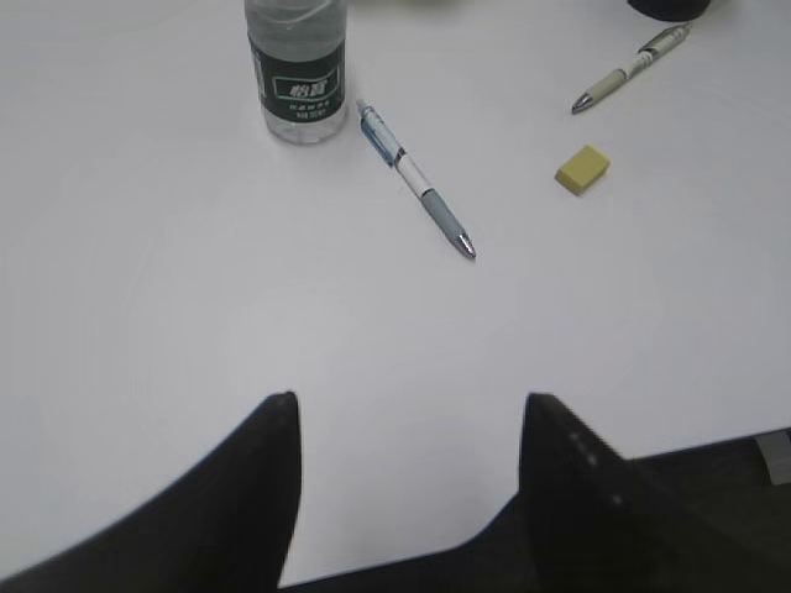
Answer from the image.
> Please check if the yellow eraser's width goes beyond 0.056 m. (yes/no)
no
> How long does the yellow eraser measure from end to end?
0.035 m
